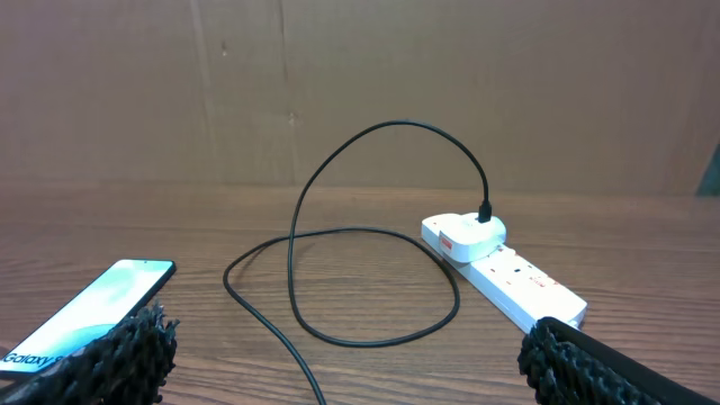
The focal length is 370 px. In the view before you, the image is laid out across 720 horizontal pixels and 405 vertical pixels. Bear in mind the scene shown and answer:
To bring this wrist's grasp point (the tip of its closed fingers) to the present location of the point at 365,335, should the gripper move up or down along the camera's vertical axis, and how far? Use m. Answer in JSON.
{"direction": "down", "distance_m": 0.088}

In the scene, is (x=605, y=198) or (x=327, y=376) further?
(x=605, y=198)

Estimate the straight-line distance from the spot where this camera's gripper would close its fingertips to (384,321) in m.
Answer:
0.267

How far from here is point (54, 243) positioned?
0.488 metres

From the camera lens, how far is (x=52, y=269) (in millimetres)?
434

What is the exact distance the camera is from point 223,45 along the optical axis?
56.7cm

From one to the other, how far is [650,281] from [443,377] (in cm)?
27.3

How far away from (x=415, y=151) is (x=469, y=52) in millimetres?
167

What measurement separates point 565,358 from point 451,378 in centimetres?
23.6

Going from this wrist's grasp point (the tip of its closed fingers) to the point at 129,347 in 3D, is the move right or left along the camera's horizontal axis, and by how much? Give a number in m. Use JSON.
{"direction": "left", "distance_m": 0.048}

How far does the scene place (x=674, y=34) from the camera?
0.494 metres

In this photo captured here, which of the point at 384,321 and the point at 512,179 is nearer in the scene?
the point at 384,321

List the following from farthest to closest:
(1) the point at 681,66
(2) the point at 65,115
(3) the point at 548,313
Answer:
(2) the point at 65,115 → (1) the point at 681,66 → (3) the point at 548,313

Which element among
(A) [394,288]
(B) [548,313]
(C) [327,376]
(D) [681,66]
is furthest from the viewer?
(D) [681,66]

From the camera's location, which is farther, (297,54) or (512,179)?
(512,179)

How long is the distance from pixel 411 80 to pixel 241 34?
10.63 inches

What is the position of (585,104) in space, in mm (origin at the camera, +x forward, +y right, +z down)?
(543, 344, -146)

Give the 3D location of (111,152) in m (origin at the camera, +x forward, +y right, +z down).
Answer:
(0.665, -0.449, -0.089)

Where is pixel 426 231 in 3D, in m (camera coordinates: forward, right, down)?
(0.452, 0.087, 0.037)

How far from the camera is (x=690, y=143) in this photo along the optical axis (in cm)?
55.0

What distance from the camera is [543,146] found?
22.68 inches

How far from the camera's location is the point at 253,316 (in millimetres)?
356

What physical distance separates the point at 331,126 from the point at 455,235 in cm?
30.4

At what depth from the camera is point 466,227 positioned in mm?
393

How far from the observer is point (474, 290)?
15.15 inches

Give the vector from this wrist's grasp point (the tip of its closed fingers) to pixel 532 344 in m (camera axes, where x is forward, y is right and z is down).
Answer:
(0.001, 0.047, 0.003)

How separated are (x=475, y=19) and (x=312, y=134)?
0.980 ft
